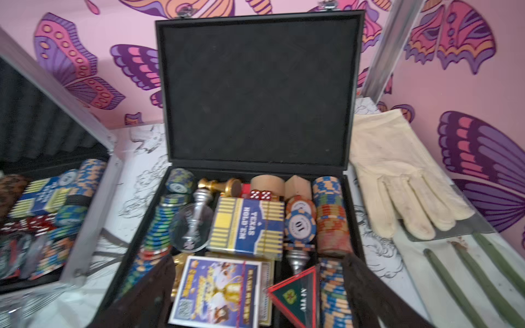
How far am I from the cream glove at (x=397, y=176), measured at the fingertips? 28.9 centimeters
From the tips of the fingers, how far forward along the approach axis is the medium black case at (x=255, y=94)? 23.3 centimeters
lateral offset of the medium black case from the gripper fingers? left: 0.6 centimeters
Report the medium black case's offset above or below the gripper's aim line in the gripper's own frame. up: 4.7 centimeters
